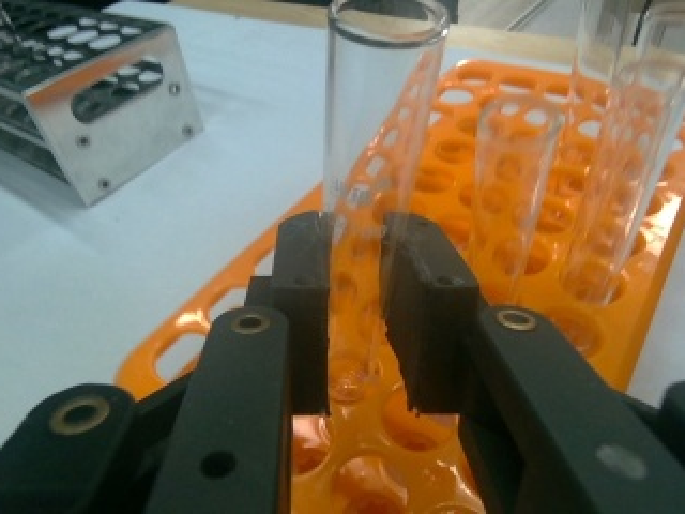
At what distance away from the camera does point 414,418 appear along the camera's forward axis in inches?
4.81

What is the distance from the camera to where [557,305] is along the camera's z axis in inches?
5.58

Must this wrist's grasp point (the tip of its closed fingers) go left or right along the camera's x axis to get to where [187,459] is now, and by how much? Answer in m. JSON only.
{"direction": "left", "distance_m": 0.020}

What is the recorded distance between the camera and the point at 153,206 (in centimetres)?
27.3

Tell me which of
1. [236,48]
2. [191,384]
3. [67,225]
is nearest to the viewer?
[191,384]

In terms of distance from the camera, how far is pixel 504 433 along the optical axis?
72mm

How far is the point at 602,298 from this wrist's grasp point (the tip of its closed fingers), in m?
0.079

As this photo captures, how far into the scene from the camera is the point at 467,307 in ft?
0.257

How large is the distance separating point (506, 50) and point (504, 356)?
0.429 m

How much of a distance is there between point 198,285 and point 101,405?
6.72 inches

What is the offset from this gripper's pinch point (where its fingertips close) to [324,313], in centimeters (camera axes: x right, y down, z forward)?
(-0.7, 0.3, -3.4)

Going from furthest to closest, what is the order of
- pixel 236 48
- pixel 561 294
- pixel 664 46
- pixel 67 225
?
pixel 236 48 → pixel 67 225 → pixel 561 294 → pixel 664 46

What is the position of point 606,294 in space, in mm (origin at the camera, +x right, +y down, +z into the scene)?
(79, 11, 142)

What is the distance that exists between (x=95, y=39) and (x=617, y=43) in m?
0.274

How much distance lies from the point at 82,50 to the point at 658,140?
28.5 centimetres

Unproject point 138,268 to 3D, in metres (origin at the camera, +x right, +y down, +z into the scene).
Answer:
(-0.107, 0.006, 0.237)

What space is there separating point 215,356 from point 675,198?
0.174 metres

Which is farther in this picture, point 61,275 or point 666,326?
point 61,275

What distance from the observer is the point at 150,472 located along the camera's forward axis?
61 mm

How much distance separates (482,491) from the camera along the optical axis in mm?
73

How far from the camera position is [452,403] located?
0.278 feet

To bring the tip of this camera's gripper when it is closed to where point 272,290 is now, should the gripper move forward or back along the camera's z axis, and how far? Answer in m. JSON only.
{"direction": "back", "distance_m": 0.034}

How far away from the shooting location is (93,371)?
19.5 cm

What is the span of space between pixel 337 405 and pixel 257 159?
0.211m

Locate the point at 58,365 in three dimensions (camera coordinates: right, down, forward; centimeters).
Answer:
(-12.5, 4.8, 19.8)

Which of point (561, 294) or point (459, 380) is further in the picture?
point (561, 294)
